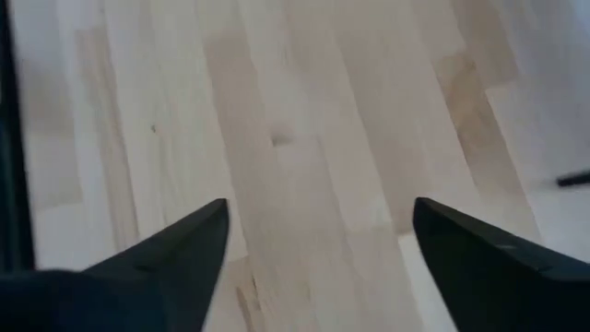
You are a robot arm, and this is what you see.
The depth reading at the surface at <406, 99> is 31.4 centimetres.
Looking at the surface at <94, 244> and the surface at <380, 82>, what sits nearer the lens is the surface at <94, 244>.
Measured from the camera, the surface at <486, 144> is 31.0 centimetres away.
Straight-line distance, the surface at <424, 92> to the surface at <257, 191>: 20.3 centimetres.
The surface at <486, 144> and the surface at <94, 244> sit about 39.7 centimetres from each other.
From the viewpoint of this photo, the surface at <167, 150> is 29.2 centimetres away.
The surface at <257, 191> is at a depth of 28.9 centimetres.
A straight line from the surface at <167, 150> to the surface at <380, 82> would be 22.8 centimetres long.
